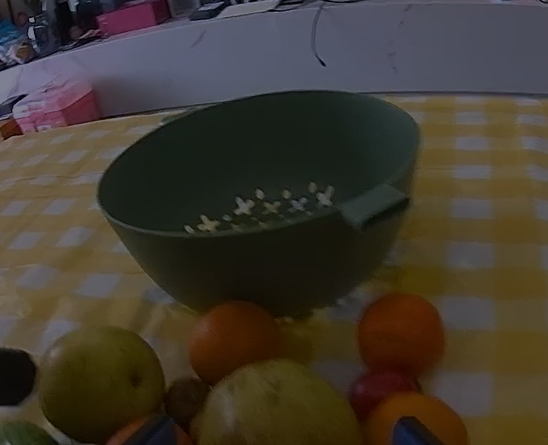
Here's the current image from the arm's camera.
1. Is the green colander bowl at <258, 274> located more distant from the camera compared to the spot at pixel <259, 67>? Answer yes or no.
no
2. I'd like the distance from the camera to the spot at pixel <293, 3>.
5.6 feet
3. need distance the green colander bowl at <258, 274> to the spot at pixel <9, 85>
7.4 feet
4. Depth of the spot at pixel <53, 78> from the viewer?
6.7 feet
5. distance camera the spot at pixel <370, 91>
5.7 feet
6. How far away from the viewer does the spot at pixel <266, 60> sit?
5.8 feet
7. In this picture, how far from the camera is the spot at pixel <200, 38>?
5.9 feet
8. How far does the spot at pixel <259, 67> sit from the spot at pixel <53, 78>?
2.9 feet
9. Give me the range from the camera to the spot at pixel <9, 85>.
6.9 feet
